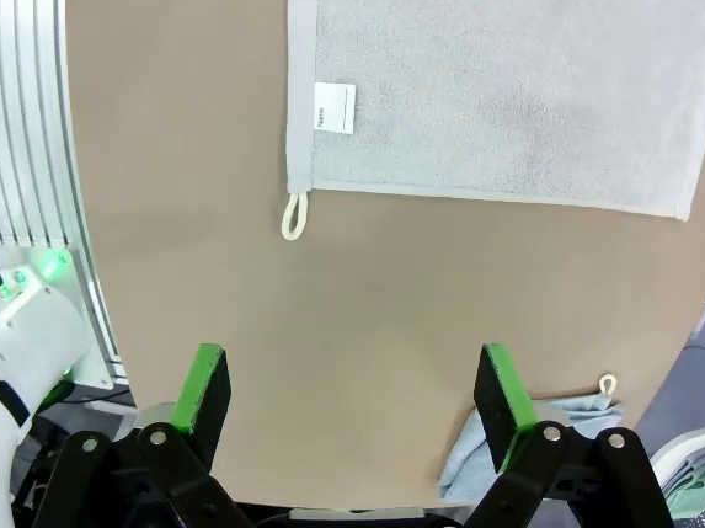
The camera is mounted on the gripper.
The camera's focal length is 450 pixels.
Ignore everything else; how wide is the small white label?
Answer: roughly 25 mm
